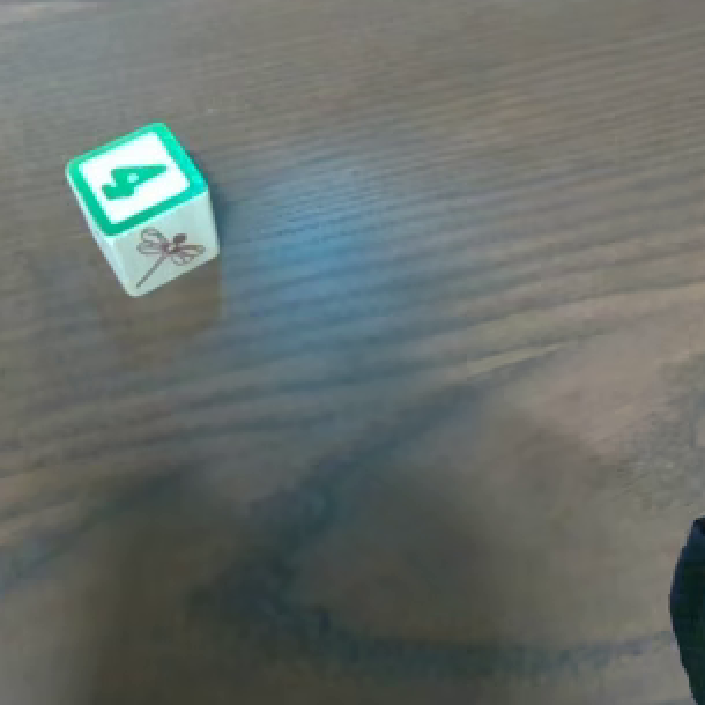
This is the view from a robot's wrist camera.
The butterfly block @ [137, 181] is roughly 1.2 inches across.
